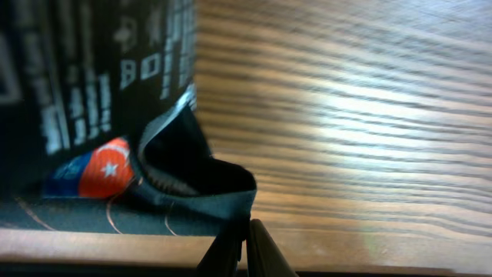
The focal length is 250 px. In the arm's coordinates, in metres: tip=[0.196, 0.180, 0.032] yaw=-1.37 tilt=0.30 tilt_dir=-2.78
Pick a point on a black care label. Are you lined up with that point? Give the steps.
Black care label: at (98, 54)
Going straight down, the gripper lands at: (239, 148)
Error right in the picture ~ -0.047 m
Error up in the picture ~ 0.055 m
Picture right, in the arm's axes = (cos(yaw), sin(yaw)) = (cos(-1.37), sin(-1.37)) = (0.199, -0.980)
Picture up, in the arm's axes = (-sin(yaw), cos(yaw)) = (0.980, 0.199)
Move = error right * picture right + error up * picture up = -0.047 * (0.199, -0.980) + 0.055 * (0.980, 0.199) = (0.045, 0.057) m
New position = tip + move = (0.196, 0.180) + (0.045, 0.057) = (0.241, 0.237) m
Distance to move = sqrt(0.045**2 + 0.057**2) = 0.073 m
Lined up (within 0.02 m)? 0.073 >= 0.02, so no
